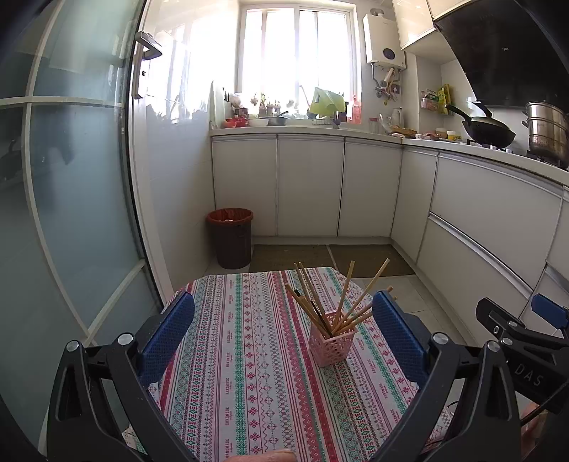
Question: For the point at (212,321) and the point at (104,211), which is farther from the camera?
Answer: point at (212,321)

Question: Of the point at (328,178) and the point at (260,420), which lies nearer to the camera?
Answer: point at (260,420)

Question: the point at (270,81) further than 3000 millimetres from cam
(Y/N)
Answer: N

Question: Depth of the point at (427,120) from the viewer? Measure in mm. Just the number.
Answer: 1277

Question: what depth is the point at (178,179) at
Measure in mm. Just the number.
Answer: 803

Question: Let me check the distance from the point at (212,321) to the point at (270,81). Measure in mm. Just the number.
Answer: 1866

